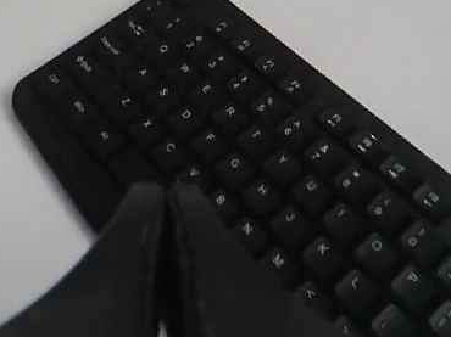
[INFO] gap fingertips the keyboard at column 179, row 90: 21.2cm
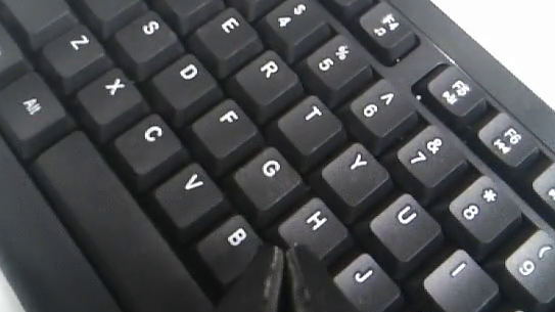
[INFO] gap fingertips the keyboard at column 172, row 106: 6.4cm
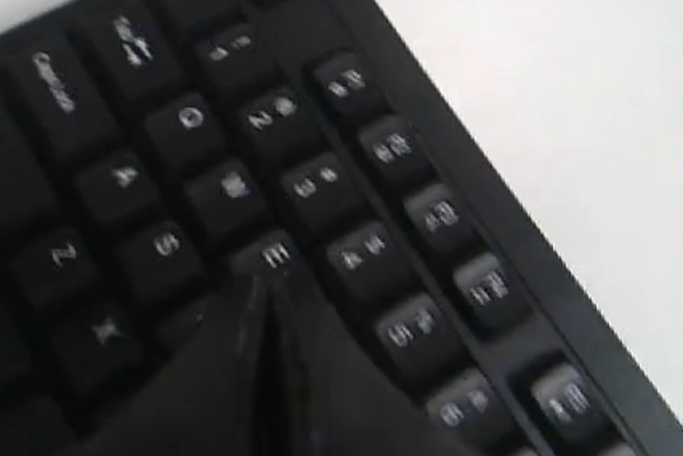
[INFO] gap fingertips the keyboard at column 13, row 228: 7.2cm
